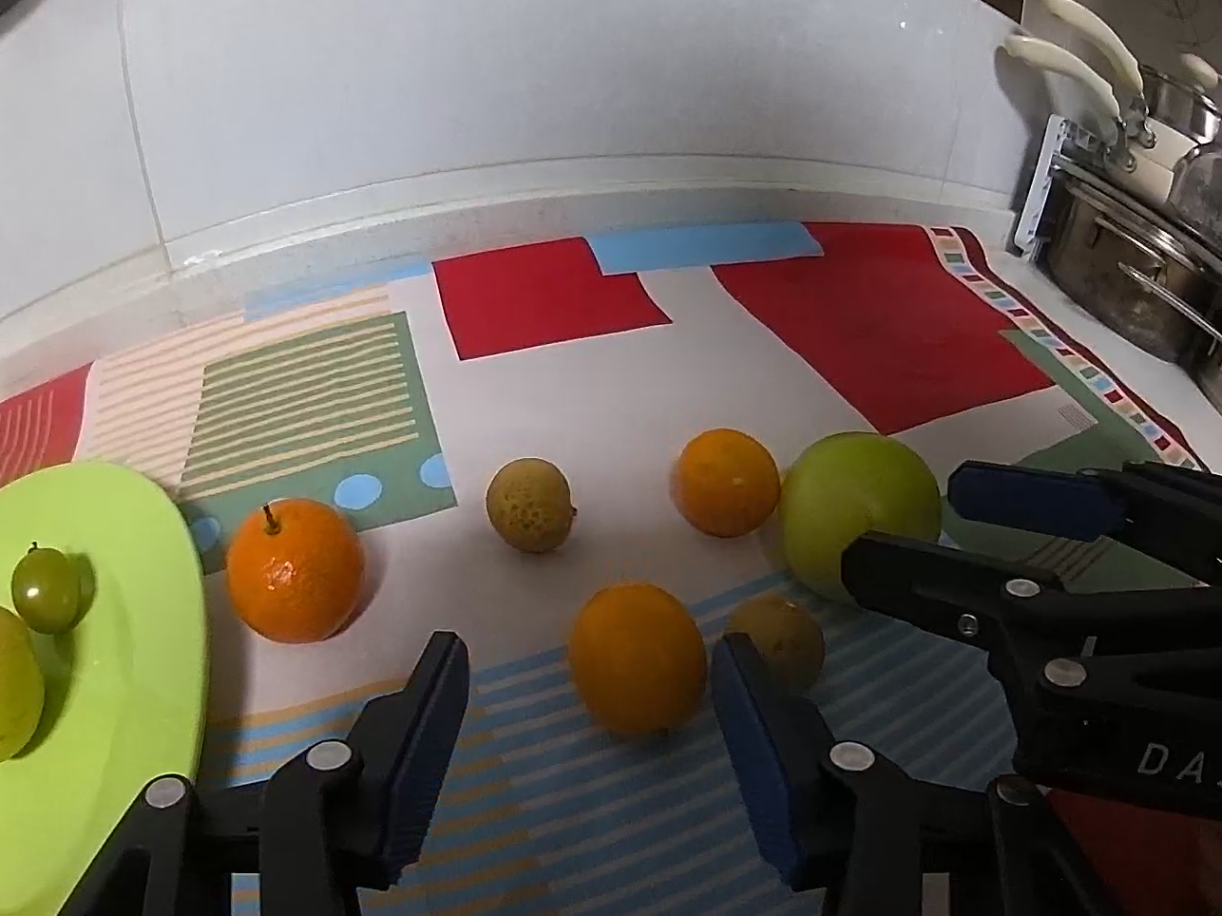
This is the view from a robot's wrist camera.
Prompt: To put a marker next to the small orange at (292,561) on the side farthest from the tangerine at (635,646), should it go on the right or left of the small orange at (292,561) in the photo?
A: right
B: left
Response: B

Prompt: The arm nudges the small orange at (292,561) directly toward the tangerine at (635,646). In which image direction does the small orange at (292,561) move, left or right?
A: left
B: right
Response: B

